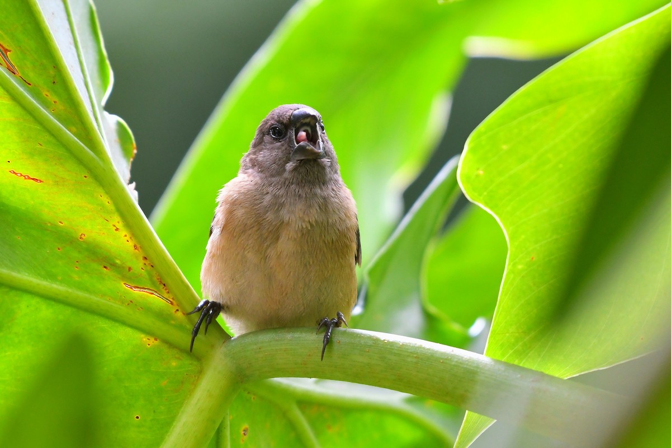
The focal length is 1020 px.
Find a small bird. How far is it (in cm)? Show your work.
Pixel: (283, 233)
Endpoints: (269, 327), (301, 104)
Size in the image = sqrt((301 - 269)^2 + (327 - 104)^2) = 225 px
Physical size: about 7.2 cm
Distance = focal length * physical size / size in the image = 1020 * 7.2 / 225 = 32.6 cm
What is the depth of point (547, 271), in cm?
23.6
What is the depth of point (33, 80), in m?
0.250
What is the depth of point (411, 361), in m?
0.226
